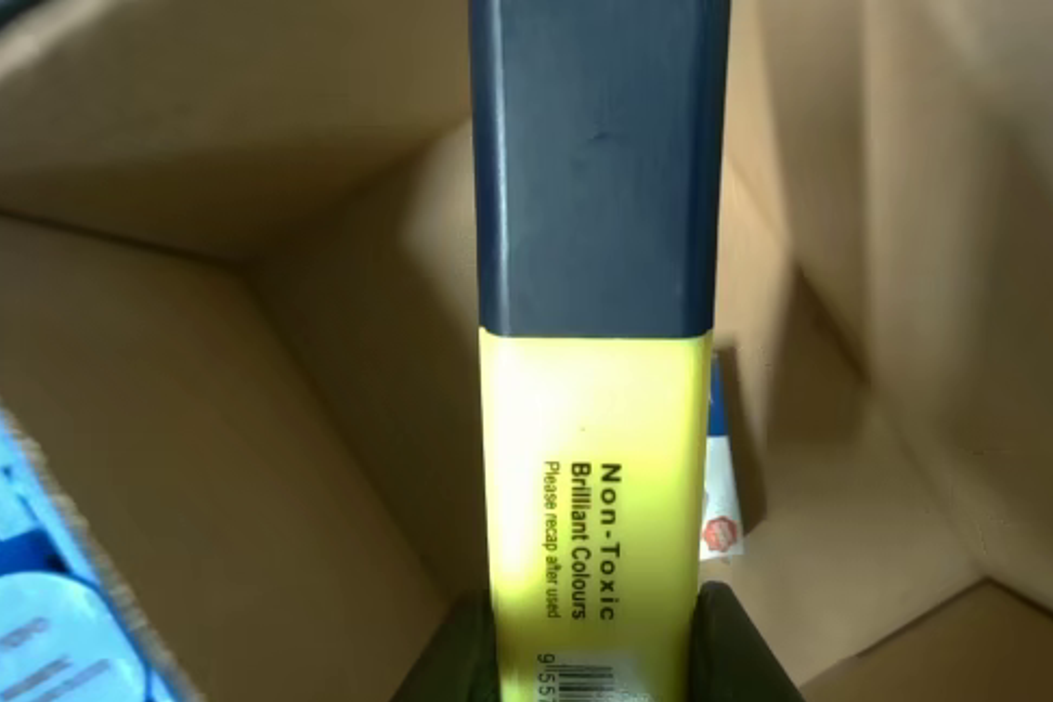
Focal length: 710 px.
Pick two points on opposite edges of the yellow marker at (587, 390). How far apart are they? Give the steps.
Physical size: about 2.0 cm
Opposite edges: (484, 390), (707, 390)
Size in the image = 707 - 484 = 223 px
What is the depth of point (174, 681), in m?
0.100
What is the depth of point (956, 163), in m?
0.107
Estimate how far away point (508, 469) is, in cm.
6.6
